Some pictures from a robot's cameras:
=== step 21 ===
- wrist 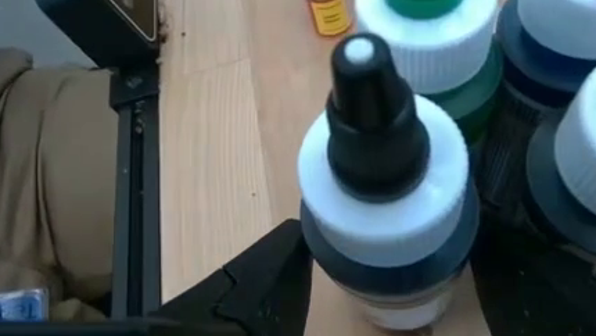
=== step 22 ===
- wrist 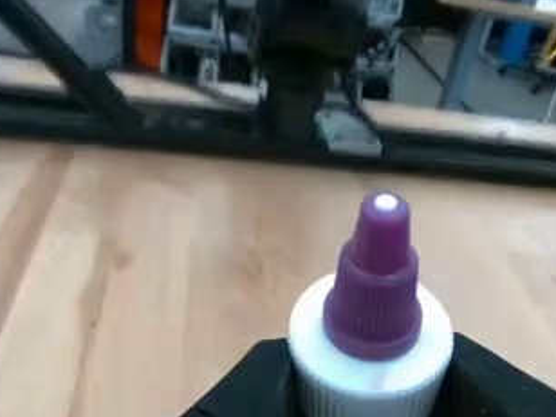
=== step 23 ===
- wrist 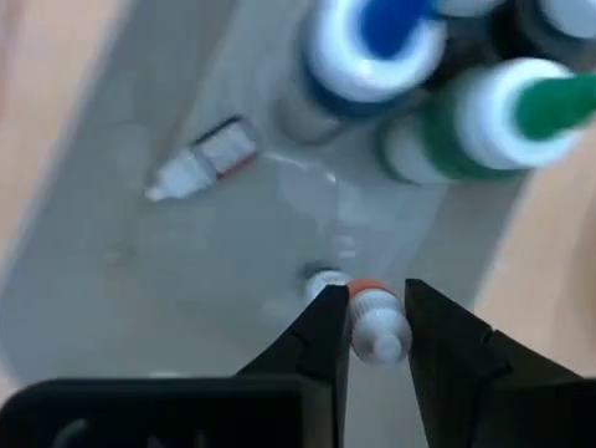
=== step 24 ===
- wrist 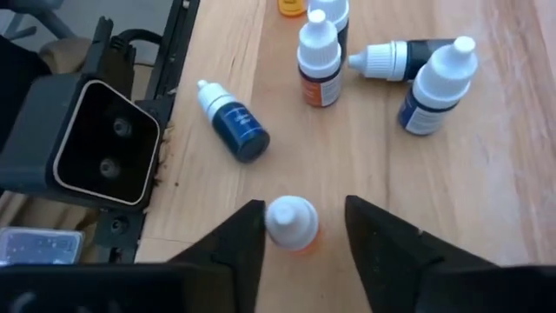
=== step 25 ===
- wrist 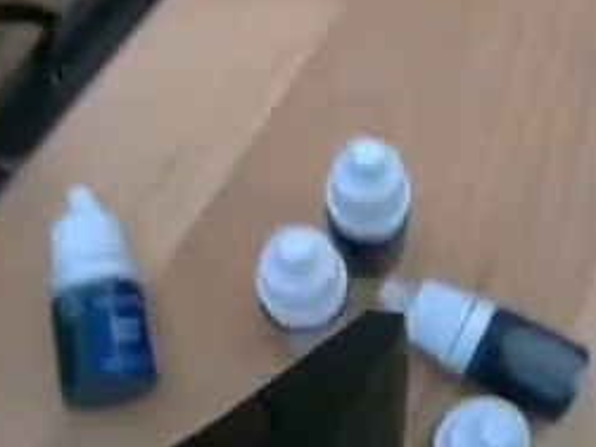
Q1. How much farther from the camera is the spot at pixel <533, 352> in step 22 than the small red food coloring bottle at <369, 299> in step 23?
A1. 25.0 cm

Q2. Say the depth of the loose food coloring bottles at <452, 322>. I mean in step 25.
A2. 16.5 cm

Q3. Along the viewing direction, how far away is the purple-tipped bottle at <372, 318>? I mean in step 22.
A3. 8.5 cm

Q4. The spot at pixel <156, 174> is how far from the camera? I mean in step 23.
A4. 18.1 cm

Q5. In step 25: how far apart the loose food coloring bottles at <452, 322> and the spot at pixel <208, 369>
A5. 5.6 cm

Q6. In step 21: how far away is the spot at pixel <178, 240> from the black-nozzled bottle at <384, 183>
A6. 13.4 cm

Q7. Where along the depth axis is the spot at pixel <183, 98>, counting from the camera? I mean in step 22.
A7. 58.8 cm

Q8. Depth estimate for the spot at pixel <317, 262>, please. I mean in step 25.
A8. 14.4 cm

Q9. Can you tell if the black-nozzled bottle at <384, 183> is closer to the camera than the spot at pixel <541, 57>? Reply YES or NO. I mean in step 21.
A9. YES

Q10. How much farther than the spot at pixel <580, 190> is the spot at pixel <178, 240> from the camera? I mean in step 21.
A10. 11.4 cm

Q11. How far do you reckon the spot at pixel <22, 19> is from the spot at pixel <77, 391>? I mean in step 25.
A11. 10.4 cm

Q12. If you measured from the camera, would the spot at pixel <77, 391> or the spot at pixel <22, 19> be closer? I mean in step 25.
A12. The spot at pixel <77, 391>

